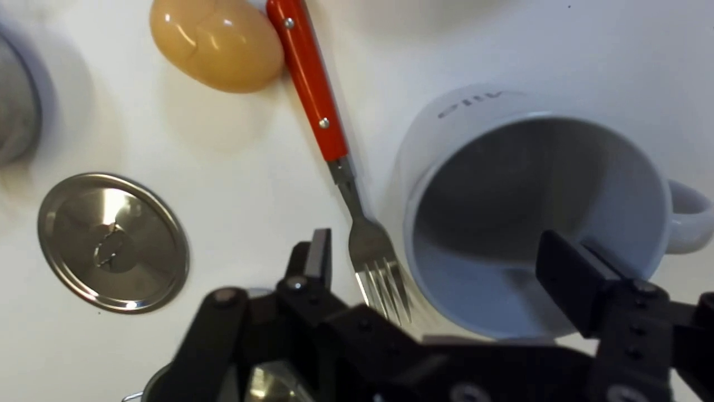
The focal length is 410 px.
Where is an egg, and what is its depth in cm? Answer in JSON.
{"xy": [217, 44], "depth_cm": 18.1}
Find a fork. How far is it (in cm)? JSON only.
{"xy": [371, 246], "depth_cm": 24.6}
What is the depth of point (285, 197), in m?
0.244
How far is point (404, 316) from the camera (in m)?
0.264
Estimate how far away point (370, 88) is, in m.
0.217
